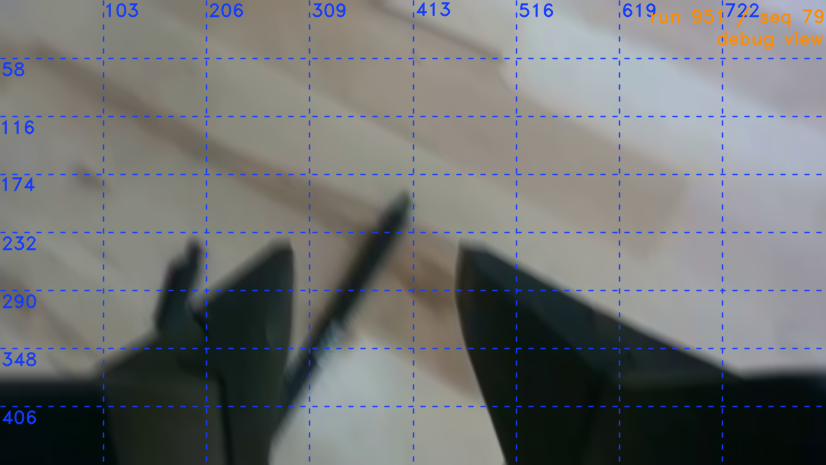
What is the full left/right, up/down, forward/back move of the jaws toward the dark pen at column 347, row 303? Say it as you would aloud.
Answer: Left six millimetres, then down seventy-seven millimetres, then forward one hundred three millimetres
